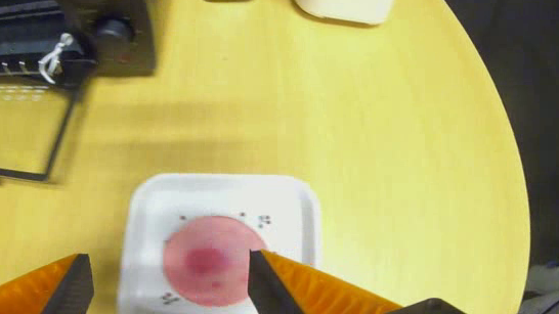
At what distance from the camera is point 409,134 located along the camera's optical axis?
343mm

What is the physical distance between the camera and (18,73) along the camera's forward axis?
25.1 cm

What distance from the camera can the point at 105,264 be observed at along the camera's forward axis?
0.250 m

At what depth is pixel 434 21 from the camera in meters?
0.429

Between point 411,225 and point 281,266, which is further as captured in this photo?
point 411,225

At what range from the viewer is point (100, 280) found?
24.3 cm

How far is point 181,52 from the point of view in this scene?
345 mm

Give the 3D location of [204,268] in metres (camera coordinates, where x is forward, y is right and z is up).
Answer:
(0.256, -0.055, -0.105)

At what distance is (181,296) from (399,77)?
34.3cm

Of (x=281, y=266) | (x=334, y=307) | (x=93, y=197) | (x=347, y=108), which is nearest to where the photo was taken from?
(x=334, y=307)

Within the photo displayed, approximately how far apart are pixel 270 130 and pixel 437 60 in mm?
260

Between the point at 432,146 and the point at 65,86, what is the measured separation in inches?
15.40

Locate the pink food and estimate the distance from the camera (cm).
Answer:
(209, 260), 25.9 cm

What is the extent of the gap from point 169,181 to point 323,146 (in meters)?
0.148

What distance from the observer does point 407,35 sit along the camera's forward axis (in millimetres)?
406

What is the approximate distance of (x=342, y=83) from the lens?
1.167 feet

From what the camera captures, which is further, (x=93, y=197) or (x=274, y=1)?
(x=274, y=1)

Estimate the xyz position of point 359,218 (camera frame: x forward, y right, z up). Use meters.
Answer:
(0.303, 0.077, -0.065)
